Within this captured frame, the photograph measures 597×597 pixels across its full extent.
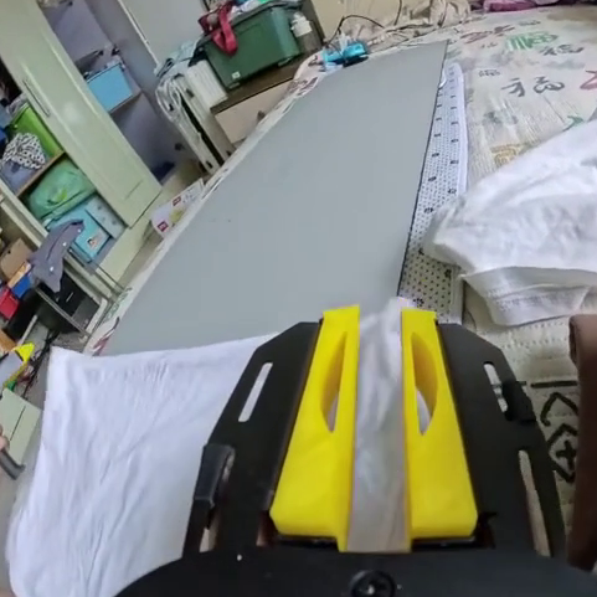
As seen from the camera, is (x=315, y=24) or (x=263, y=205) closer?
(x=263, y=205)

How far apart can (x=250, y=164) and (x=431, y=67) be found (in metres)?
0.63

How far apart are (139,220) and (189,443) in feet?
9.64

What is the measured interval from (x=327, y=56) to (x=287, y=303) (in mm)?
1765

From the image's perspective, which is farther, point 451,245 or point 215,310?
point 215,310

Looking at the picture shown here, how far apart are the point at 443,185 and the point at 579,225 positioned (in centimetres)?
23.8

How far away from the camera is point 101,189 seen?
2.59 meters

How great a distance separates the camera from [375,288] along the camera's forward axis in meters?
0.37

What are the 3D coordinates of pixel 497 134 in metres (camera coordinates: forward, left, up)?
(0.477, -0.314, 0.280)

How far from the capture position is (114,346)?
607 mm

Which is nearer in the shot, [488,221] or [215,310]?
[488,221]

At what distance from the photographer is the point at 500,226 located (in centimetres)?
27.1

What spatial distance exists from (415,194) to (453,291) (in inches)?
7.70

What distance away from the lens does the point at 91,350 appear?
0.67 meters

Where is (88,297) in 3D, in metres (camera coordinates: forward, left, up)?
(2.420, 1.580, 0.025)

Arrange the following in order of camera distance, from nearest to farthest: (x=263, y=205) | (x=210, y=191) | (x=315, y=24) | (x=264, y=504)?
(x=264, y=504) → (x=263, y=205) → (x=210, y=191) → (x=315, y=24)

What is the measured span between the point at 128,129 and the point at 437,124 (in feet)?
10.72

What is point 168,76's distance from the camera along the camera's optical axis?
2061 millimetres

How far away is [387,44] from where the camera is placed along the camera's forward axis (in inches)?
56.40

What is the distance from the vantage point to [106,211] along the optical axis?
273.4cm

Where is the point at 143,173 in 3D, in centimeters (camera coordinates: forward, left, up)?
(291.5, 141.3, 109.8)

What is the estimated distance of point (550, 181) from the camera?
0.29 metres

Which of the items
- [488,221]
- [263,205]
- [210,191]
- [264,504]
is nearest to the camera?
[264,504]
